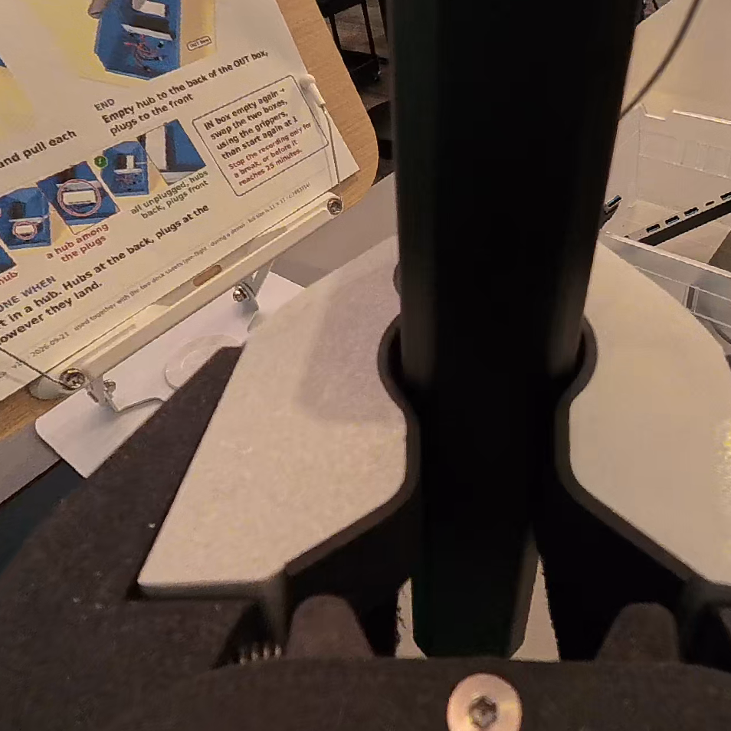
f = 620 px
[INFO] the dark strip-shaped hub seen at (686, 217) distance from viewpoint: 497 mm
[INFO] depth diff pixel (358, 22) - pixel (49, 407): 2956 mm
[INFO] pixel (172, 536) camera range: 75 mm
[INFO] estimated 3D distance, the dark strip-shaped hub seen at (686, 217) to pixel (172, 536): 546 mm
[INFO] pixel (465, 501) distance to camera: 94 mm
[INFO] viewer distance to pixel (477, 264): 68 mm
